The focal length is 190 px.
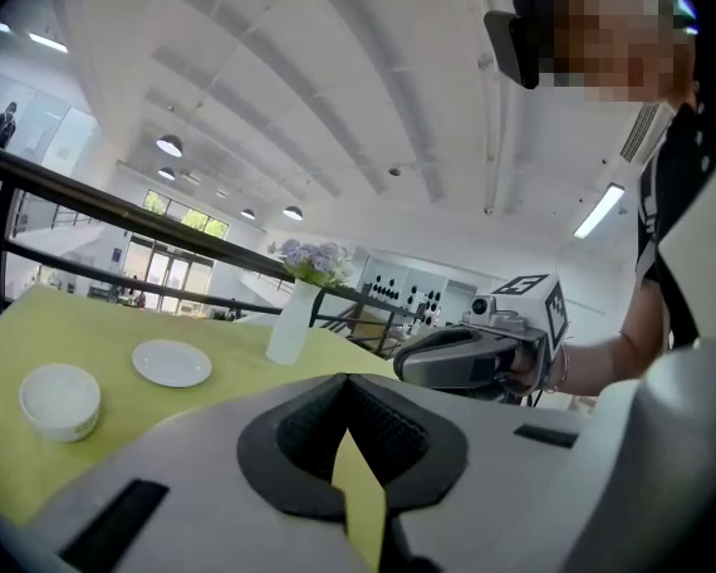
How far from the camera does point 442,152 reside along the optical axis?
2630mm

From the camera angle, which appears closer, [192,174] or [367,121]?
[367,121]

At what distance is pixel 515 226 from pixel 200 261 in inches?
316.84

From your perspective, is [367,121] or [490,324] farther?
[367,121]

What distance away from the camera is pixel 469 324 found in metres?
0.19

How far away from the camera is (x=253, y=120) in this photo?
2.73 meters

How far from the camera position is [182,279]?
4.20 meters

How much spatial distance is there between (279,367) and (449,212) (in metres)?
4.59

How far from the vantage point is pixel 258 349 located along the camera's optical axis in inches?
19.22

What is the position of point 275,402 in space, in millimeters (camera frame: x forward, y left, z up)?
(68, 34, -49)

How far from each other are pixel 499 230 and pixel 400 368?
4538 mm

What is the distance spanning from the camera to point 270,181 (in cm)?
482.9

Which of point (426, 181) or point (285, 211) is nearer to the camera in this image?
point (426, 181)

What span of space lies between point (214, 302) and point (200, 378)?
0.48 metres

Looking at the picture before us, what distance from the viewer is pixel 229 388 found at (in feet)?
0.94

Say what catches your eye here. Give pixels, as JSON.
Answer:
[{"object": "white plate", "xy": [172, 363]}, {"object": "white bowl", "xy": [60, 401]}]

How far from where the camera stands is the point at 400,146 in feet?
9.43

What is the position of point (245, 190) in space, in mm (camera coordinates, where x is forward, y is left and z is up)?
(5170, 3656, 3153)
